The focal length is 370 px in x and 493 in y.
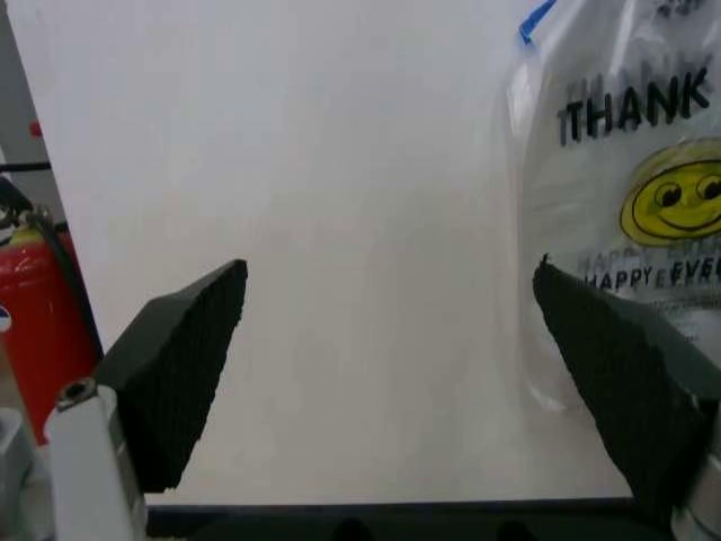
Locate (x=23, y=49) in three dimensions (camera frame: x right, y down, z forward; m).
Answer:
(-0.453, -0.226, 0.491)

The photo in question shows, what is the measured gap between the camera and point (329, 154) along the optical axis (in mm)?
464

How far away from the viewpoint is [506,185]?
0.440 metres

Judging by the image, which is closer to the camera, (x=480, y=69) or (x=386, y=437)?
(x=480, y=69)

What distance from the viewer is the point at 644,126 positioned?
1.234 ft

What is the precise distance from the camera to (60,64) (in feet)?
1.606

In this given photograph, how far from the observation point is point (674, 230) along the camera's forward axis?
385mm

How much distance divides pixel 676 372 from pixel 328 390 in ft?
1.600

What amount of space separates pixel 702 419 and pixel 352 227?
42.2 cm

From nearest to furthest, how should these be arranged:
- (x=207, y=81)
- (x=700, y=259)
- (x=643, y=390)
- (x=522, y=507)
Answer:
1. (x=643, y=390)
2. (x=700, y=259)
3. (x=207, y=81)
4. (x=522, y=507)

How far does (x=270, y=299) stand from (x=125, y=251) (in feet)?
0.747

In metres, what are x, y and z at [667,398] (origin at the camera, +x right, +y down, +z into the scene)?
(0.064, 0.019, 0.075)

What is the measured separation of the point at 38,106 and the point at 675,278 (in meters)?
0.815

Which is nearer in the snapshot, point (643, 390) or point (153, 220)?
point (643, 390)

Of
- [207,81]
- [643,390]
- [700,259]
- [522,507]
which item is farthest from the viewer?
[522,507]

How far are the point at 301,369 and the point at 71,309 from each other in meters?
0.382

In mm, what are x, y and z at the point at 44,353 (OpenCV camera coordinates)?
(-491, 95, 568)

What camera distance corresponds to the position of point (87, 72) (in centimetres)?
48.7

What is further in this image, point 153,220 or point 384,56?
point 153,220

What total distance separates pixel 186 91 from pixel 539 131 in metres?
0.429

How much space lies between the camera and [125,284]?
21.70 inches

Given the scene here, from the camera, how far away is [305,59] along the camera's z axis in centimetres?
44.3

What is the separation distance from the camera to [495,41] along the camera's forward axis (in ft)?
1.342
